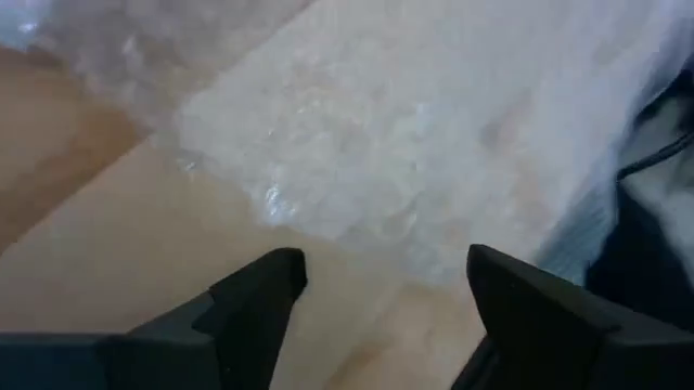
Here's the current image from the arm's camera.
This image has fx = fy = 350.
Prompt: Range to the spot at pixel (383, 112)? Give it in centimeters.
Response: 12.0 centimetres

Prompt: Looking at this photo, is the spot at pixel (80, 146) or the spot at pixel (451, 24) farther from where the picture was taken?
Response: the spot at pixel (451, 24)

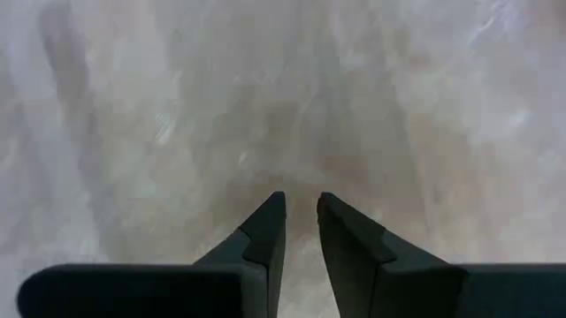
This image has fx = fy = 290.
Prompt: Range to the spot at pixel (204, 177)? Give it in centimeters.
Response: 10.6 centimetres

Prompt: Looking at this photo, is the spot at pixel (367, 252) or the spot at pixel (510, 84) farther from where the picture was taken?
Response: the spot at pixel (510, 84)

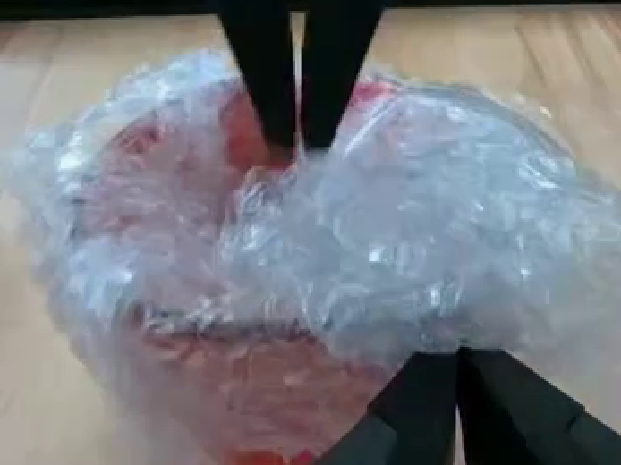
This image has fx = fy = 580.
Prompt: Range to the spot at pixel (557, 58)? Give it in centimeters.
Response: 32.3 centimetres

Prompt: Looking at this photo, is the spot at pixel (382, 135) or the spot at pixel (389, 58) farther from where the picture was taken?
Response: the spot at pixel (389, 58)

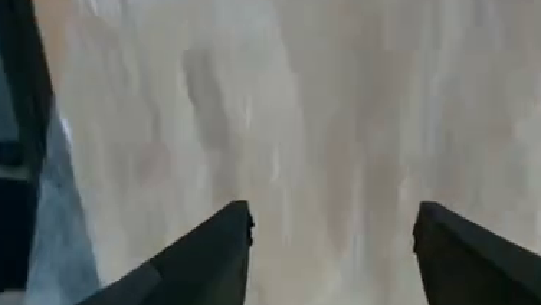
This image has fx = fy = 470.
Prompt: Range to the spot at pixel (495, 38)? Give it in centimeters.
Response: 17.6 centimetres

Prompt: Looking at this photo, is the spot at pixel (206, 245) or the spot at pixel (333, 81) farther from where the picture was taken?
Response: the spot at pixel (333, 81)

